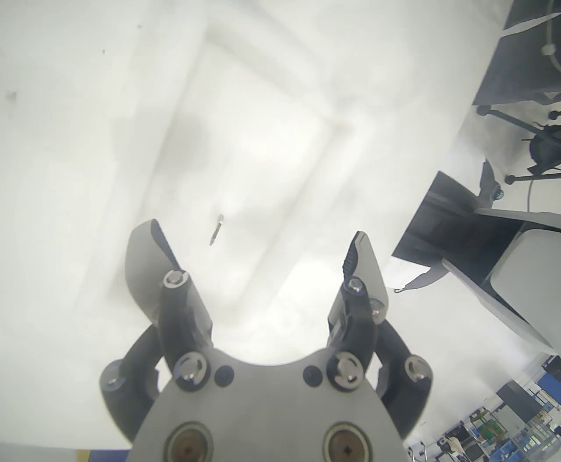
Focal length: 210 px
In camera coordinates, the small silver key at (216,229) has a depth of 7.9 inches.
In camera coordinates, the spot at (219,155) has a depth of 7.0 inches.
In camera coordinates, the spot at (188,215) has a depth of 7.5 inches.
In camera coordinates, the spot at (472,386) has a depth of 95.7 inches.
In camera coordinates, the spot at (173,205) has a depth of 7.3 inches.
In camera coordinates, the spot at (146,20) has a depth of 5.3 inches.
